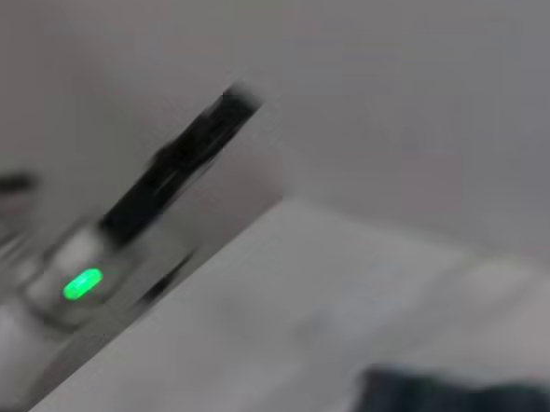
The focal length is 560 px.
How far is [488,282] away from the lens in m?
0.549

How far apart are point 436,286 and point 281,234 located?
318 mm

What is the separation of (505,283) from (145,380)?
1.460ft

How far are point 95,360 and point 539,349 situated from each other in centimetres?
61.1

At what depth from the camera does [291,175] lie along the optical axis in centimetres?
69.2

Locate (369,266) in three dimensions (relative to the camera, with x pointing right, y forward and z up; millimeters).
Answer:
(113, 671, -72)

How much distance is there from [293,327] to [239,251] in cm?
25.4

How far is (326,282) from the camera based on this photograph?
27.07 inches

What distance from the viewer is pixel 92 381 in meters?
0.784

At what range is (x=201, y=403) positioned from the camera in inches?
24.58

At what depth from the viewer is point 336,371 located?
0.556 meters

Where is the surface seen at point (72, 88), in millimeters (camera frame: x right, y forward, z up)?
(-345, 977, 201)

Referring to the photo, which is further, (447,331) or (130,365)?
(130,365)

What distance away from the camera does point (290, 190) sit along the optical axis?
0.718 metres

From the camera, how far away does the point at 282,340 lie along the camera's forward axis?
640 mm

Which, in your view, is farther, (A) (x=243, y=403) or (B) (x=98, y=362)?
(B) (x=98, y=362)
